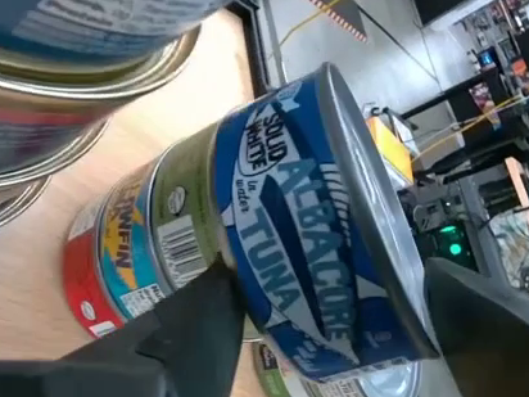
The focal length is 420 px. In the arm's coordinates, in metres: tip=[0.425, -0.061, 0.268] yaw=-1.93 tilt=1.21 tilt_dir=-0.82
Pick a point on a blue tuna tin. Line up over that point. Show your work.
Blue tuna tin: pixel (299, 265)
Spot straight below the gripper: (105, 360)
Offset right in the picture: about -0.023 m (measured parallel to the ground, though from here the point appears right of the landing spot)
Offset up in the picture: about -0.008 m (measured parallel to the ground, though from here the point appears above the landing spot)
Picture right, in the arm's axes = (cos(yaw), sin(yaw)) = (cos(-1.93), sin(-1.93)) = (-0.352, -0.936)
Picture up, in the arm's axes = (-sin(yaw), cos(yaw)) = (0.936, -0.352)
Move = offset right * picture right + offset up * picture up = -0.023 * (-0.352, -0.936) + (-0.008) * (0.936, -0.352) = (0.001, 0.024) m
Goal = tip + move = (0.425, -0.061) + (0.001, 0.024) = (0.426, -0.037) m
Distance to move = sqrt(0.001^2 + 0.024^2) = 0.024 m
Lined up already (within 0.02 m)? 0.024 >= 0.02, so no
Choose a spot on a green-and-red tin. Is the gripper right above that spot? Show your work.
Green-and-red tin: pixel (126, 271)
Spot straight below the gripper: (105, 360)
Offset right in the picture: about -0.026 m (measured parallel to the ground, though from here the point appears right of the landing spot)
Offset up in the picture: about 0.015 m
Picture right, in the arm's axes = (cos(yaw), sin(yaw)) = (cos(-1.93), sin(-1.93)) = (-0.352, -0.936)
Picture up, in the arm's axes = (-sin(yaw), cos(yaw)) = (0.936, -0.352)
Move = offset right * picture right + offset up * picture up = -0.026 * (-0.352, -0.936) + 0.015 * (0.936, -0.352) = (0.023, 0.019) m
Goal = tip + move = (0.425, -0.061) + (0.023, 0.019) = (0.448, -0.042) m
Distance to move = sqrt(0.023^2 + 0.019^2) = 0.030 m
Lined up (within 0.02 m)? 0.030 >= 0.02, so no
